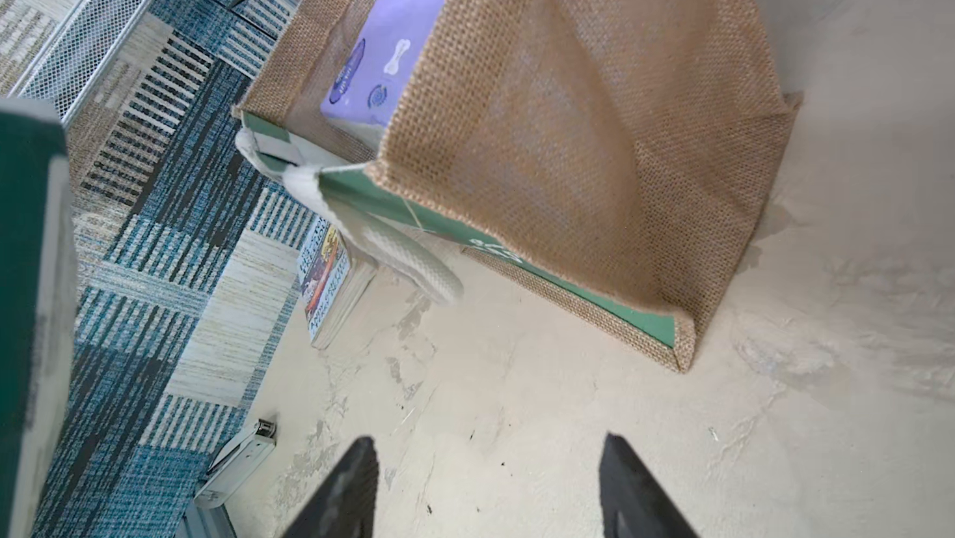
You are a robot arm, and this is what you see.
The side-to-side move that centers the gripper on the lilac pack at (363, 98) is eight centimetres to the left.
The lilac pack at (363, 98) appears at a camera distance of twenty-seven centimetres.
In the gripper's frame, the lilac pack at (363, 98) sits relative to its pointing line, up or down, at three centimetres up.
